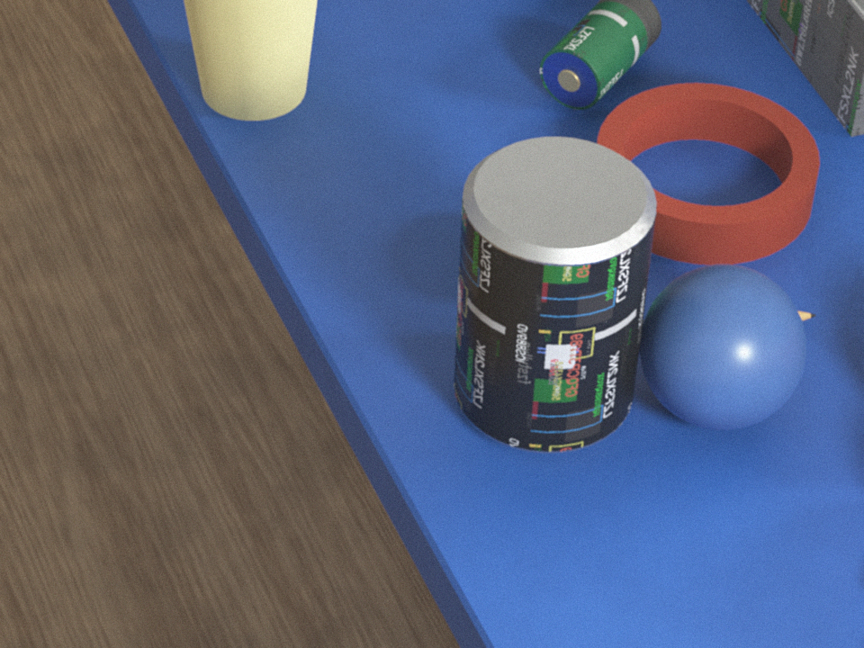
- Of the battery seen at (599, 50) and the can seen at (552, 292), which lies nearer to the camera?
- the can
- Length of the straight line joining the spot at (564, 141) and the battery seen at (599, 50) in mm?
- 187 millimetres
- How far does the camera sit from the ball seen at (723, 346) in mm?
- 879 millimetres
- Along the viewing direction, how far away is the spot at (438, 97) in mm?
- 1079 millimetres
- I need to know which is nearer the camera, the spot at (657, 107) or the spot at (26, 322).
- the spot at (657, 107)
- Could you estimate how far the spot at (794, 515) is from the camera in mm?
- 892 millimetres
